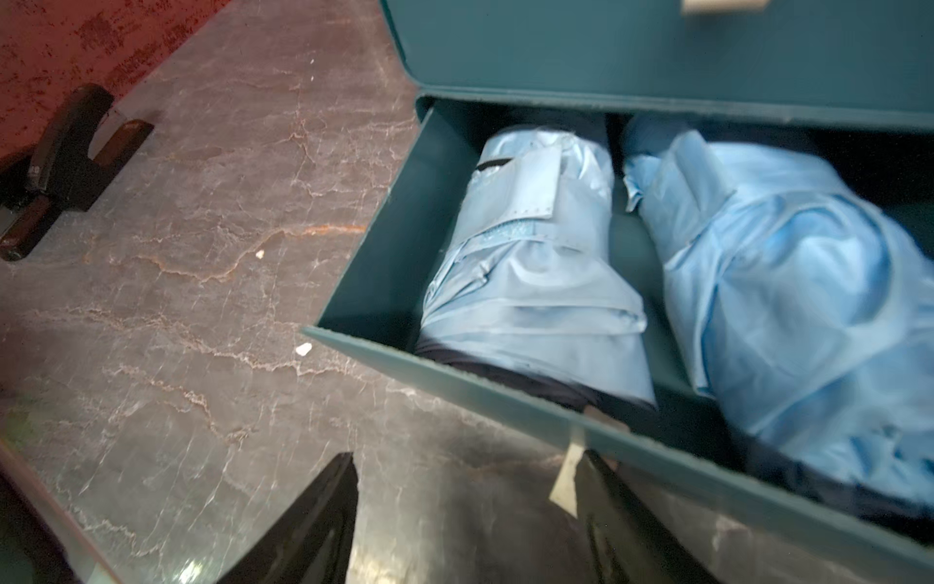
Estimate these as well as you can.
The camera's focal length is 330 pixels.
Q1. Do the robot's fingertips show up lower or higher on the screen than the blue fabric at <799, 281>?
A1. lower

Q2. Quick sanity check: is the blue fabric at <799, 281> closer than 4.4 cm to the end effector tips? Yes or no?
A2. no

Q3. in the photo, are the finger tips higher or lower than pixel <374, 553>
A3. higher

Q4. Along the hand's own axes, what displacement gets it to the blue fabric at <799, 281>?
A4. 9.1 cm to the right, 4.9 cm up, 1.8 cm forward

